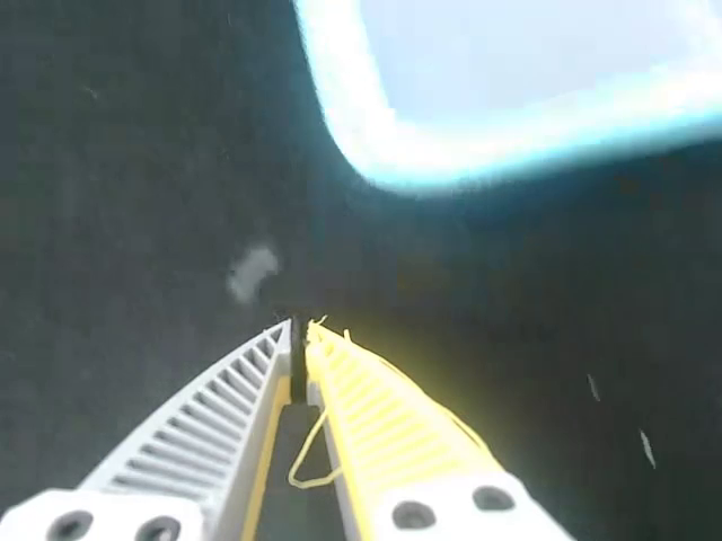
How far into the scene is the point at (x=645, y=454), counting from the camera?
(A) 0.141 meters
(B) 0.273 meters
A
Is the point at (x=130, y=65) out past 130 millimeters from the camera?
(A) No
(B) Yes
B
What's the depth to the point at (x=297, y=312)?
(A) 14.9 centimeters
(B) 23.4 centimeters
A
